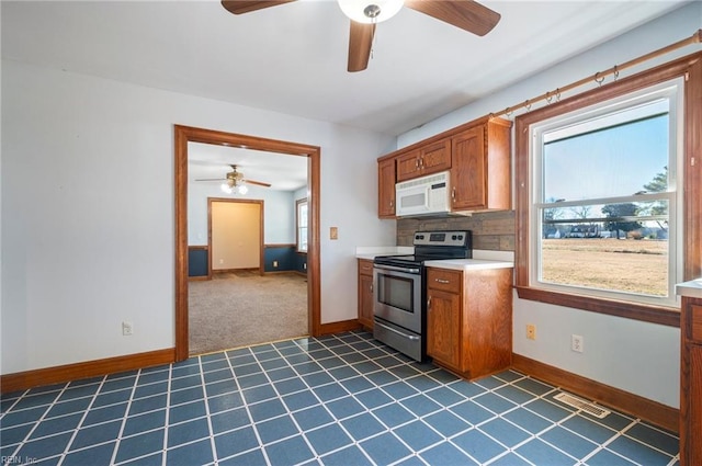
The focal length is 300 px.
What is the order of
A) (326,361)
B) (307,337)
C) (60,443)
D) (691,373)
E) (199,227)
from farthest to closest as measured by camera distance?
(199,227) > (307,337) > (326,361) > (60,443) > (691,373)

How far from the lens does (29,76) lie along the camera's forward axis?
7.54 ft

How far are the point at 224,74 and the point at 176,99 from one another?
0.66 meters

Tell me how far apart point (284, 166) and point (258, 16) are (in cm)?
388

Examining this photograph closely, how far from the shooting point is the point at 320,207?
11.5 feet

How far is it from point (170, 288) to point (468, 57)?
313 cm

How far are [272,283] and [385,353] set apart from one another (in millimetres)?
4607

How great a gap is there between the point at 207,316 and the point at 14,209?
8.02ft

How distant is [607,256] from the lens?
210cm

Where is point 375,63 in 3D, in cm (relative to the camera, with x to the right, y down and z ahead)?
(19, -129, 230)

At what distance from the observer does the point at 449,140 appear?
282cm

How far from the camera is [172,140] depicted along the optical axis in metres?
2.76

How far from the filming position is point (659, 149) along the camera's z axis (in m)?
1.86

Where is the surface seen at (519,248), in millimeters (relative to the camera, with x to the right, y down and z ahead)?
(1400, 128, 2520)

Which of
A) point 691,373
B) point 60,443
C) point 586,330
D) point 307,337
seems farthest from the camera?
point 307,337

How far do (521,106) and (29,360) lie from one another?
4256 millimetres

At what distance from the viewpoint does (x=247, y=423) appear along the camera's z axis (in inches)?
71.1

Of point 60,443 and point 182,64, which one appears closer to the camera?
point 60,443

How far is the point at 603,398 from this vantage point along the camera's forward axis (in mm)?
2008

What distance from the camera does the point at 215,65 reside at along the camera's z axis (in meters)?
2.33

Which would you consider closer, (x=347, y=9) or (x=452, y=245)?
(x=347, y=9)

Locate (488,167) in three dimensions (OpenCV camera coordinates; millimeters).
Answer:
(1133, -542, 2494)
